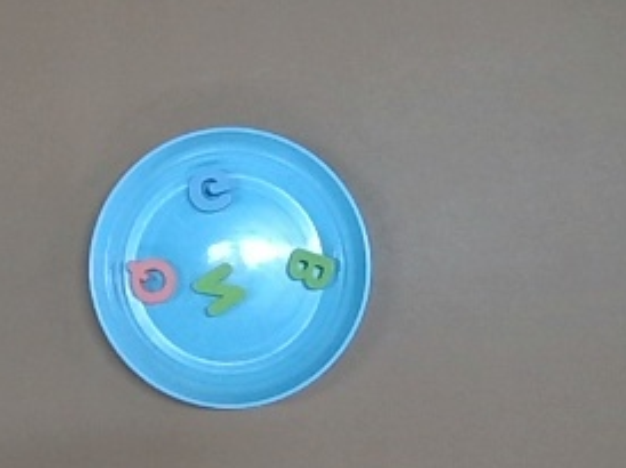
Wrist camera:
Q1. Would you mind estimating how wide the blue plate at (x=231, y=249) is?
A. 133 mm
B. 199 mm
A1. B.

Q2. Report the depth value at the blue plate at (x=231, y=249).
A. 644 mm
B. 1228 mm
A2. A.

